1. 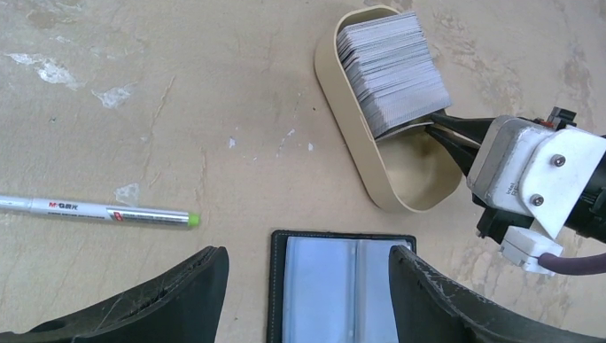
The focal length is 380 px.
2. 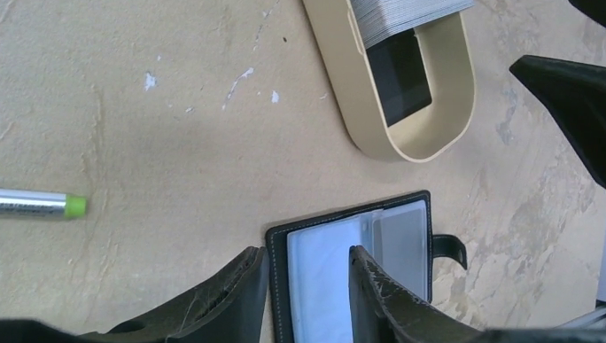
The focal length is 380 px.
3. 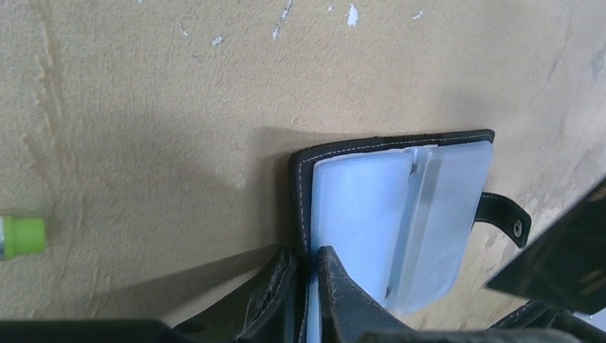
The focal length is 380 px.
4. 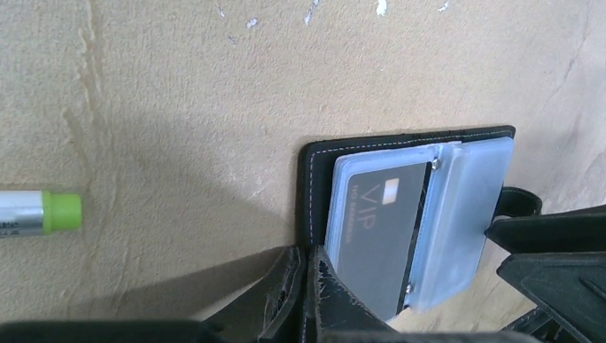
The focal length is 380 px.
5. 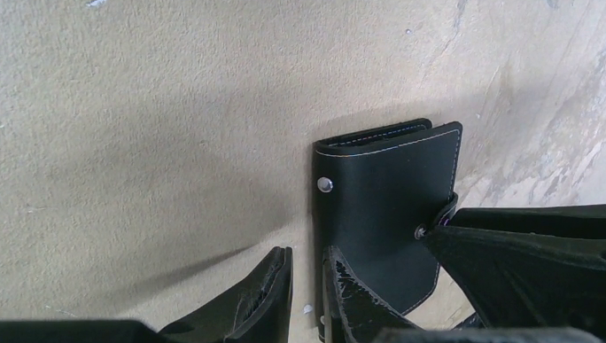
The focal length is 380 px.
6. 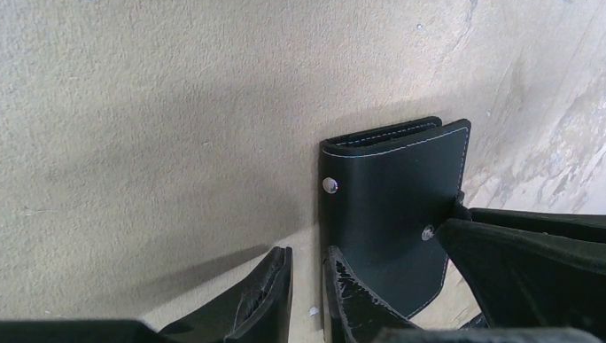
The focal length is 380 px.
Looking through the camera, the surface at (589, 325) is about 11.3 centimeters away.
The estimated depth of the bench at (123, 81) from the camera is 10.8 centimeters.
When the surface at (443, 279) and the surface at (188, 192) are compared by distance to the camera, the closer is the surface at (188, 192).
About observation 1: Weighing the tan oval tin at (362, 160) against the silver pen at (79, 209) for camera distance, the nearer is the silver pen.
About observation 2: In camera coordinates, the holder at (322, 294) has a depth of 25.5 centimeters.
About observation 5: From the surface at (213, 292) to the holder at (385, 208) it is 8.1 centimeters.
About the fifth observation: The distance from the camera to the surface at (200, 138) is 13.1 centimeters.
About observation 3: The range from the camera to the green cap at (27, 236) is 9.3 centimeters.
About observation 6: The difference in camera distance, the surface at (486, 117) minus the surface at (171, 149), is 8.8 centimeters.
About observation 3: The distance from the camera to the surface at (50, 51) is 9.3 centimeters.
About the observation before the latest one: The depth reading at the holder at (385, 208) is 16.9 centimeters.
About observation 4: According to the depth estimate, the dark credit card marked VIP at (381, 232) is 16.9 centimeters from the camera.
